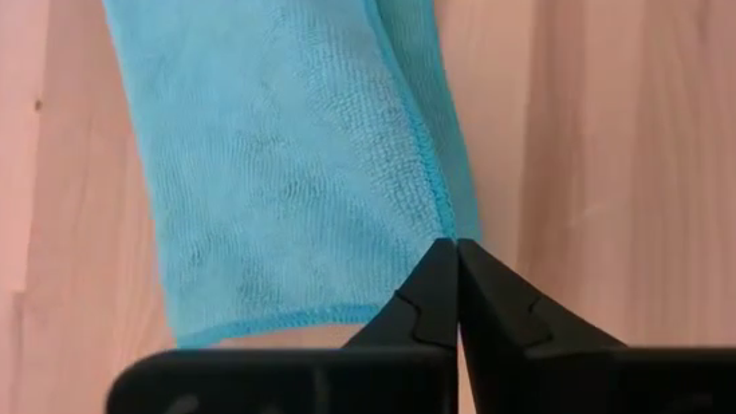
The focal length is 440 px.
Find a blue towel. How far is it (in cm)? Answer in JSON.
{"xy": [274, 32], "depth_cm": 19.0}
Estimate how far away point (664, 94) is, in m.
0.182
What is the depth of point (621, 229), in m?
0.183
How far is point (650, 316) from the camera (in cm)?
18.1
